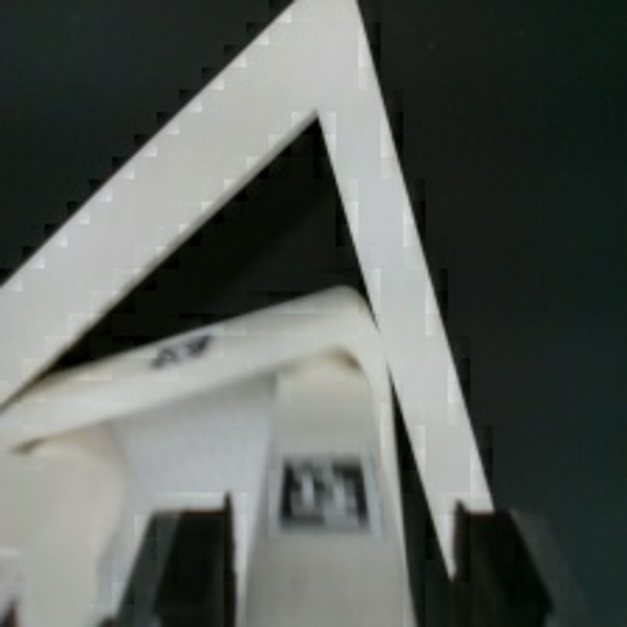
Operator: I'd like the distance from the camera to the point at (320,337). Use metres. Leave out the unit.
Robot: 0.157
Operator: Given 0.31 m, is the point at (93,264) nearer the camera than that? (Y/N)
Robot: Y
